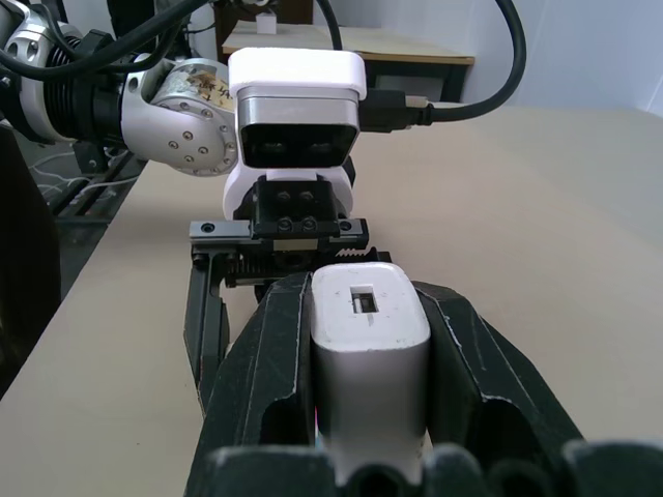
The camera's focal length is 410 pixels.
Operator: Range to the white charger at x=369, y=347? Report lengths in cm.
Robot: Approx. 6.9 centimetres.
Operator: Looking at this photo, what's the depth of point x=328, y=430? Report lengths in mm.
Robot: Approx. 76 millimetres.
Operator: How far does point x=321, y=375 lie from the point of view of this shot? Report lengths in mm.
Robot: Approx. 72 millimetres.
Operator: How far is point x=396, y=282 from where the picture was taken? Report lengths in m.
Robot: Approx. 0.087 metres.
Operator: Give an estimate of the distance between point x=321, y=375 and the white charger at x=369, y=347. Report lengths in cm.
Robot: Approx. 1.0 centimetres.
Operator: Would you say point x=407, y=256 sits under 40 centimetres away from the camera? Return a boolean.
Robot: True
